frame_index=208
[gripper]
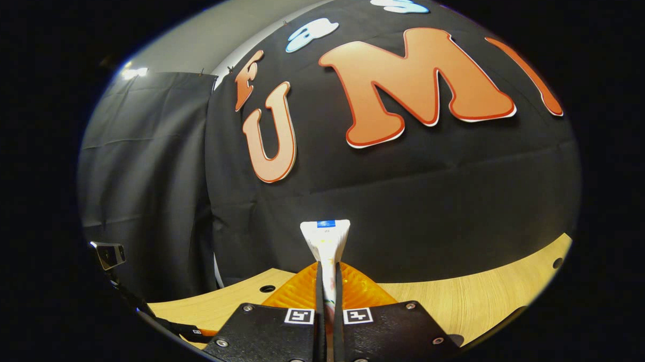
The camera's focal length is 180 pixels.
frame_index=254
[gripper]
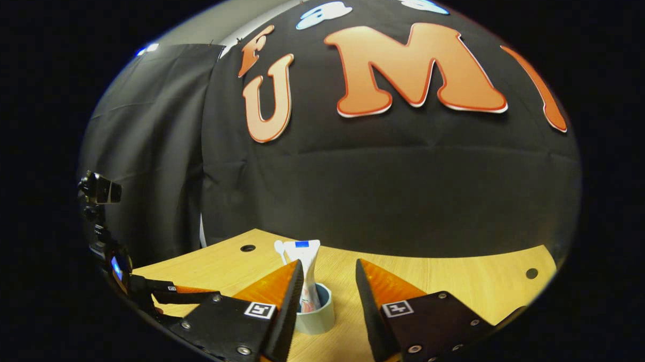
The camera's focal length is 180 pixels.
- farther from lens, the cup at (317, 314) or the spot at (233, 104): The spot at (233, 104).
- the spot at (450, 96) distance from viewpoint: 18.1 cm.
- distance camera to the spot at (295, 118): 38.4 cm.
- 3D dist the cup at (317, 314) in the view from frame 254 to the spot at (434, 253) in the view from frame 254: 28.3 cm.
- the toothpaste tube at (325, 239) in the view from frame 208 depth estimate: 13.8 cm.
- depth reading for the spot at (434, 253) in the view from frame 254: 27.0 cm.
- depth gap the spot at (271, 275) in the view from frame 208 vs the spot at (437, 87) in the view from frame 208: 29.1 cm.
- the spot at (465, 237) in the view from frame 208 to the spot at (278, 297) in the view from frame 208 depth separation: 12.3 cm.
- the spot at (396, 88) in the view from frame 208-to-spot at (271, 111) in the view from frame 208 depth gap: 20.4 cm.
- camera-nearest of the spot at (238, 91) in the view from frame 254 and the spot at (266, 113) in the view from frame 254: The spot at (266, 113) in the view from frame 254.
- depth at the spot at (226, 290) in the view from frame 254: 23.2 cm.
